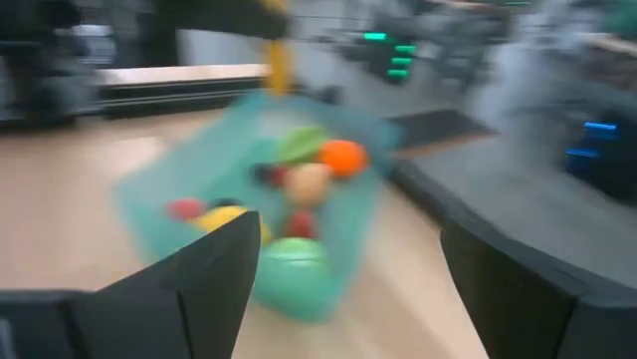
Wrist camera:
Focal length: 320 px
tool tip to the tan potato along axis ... 22.2 cm.
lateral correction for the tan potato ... Left.
